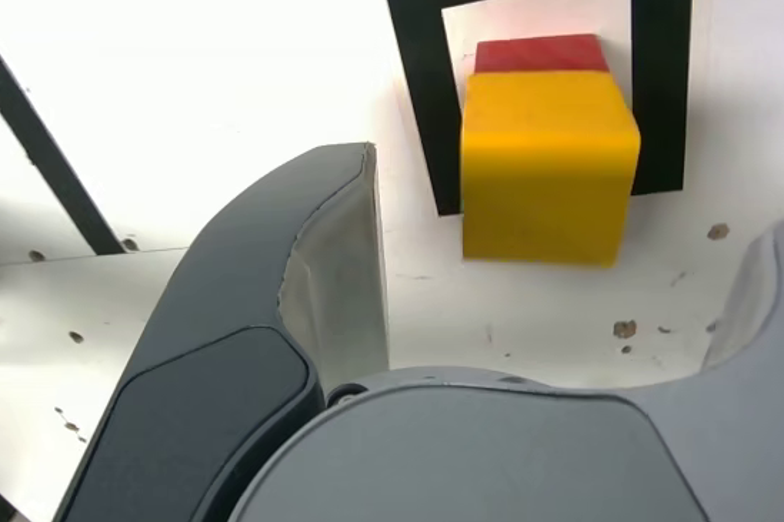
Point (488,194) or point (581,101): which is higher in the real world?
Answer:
Point (488,194).
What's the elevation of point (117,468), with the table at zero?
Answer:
17.2 centimeters.
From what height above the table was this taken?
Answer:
19.9 centimeters.
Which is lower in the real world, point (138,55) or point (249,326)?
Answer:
Point (138,55).
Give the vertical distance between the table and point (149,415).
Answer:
16.5 centimeters.
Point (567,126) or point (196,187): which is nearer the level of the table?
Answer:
Point (196,187).
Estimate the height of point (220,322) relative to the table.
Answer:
15.0 centimeters.
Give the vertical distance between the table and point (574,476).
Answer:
16.9 centimeters.
